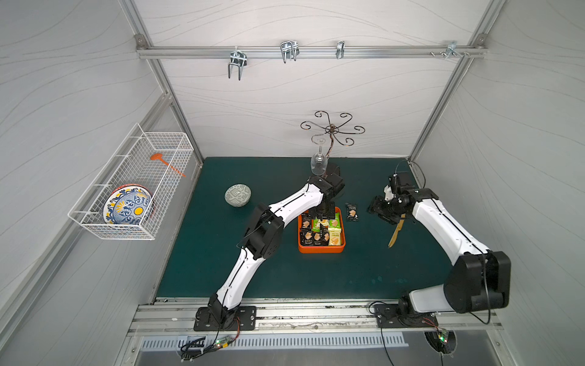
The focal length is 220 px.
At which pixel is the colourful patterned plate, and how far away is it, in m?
(139, 208), 0.637 m
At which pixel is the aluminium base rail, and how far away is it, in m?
(276, 317), 0.762 m
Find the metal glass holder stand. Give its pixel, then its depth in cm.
(328, 181), 78.9 cm
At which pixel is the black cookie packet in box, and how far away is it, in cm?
(306, 236), 90.7 cm
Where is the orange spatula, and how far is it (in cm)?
(157, 156), 79.2 cm
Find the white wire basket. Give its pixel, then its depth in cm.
(140, 185), 61.2 cm
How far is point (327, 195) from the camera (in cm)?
70.5
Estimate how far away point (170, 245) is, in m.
0.971
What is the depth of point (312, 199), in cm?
66.3
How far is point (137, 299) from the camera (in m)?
0.776
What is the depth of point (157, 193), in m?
0.609
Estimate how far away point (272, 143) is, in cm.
117.8
